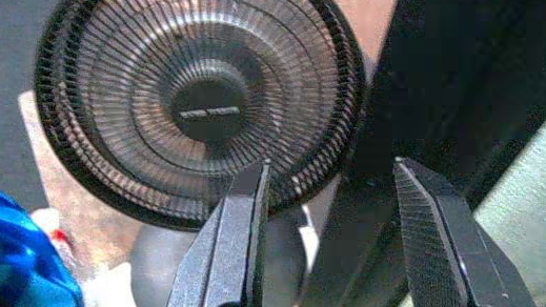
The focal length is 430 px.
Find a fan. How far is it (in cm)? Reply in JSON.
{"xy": [202, 80], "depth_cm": 45.9}
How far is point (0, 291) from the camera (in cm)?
25.8
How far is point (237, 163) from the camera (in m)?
0.517
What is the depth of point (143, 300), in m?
0.753
